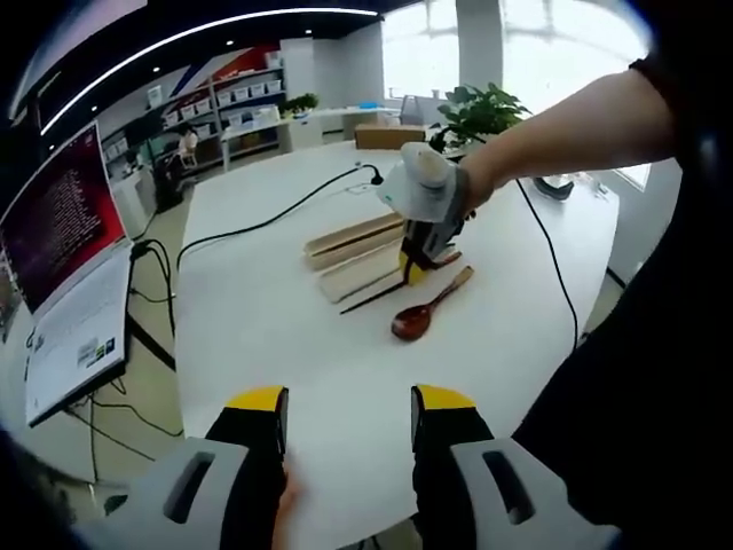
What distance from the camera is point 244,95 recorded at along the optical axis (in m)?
3.563

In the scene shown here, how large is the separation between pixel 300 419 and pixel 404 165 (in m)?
0.273

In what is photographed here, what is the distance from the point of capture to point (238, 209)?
0.582 m

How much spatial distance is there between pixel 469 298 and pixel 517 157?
0.677ft

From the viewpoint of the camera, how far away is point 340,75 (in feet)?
12.038

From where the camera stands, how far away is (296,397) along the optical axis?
0.237m

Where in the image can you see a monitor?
[52, 218]

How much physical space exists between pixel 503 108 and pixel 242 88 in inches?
203.45

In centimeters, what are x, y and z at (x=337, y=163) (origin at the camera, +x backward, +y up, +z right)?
(-79.3, 40.5, -7.4)

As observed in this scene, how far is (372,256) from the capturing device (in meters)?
0.401

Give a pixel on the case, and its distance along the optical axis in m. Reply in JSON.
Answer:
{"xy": [348, 253], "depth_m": 0.396}

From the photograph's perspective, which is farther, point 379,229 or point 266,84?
point 266,84

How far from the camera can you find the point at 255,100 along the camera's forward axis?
12.168ft

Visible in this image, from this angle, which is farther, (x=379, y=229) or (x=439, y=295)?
(x=379, y=229)

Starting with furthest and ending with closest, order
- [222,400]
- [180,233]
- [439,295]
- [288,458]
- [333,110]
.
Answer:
[333,110]
[180,233]
[439,295]
[222,400]
[288,458]

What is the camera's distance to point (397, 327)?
279 millimetres

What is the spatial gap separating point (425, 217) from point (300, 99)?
3590mm

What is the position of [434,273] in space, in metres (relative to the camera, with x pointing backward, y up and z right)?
(-0.367, 0.006, 0.120)

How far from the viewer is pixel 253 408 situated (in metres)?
0.080
